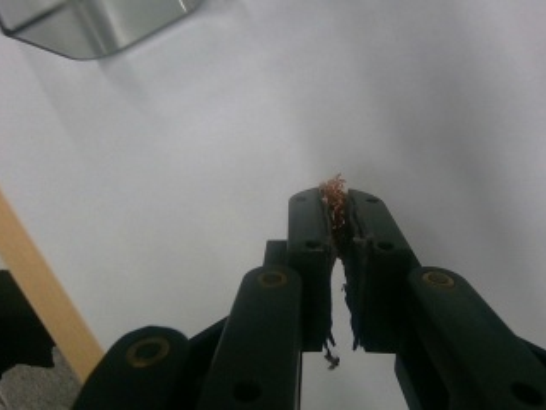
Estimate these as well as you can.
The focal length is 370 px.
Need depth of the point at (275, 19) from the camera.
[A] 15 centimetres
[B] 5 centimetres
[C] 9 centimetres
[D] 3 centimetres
A
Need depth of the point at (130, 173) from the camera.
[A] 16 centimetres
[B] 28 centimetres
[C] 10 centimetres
A
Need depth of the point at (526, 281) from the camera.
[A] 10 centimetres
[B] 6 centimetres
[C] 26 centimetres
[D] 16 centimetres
D
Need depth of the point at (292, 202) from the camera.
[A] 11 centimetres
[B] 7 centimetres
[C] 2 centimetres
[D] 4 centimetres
A
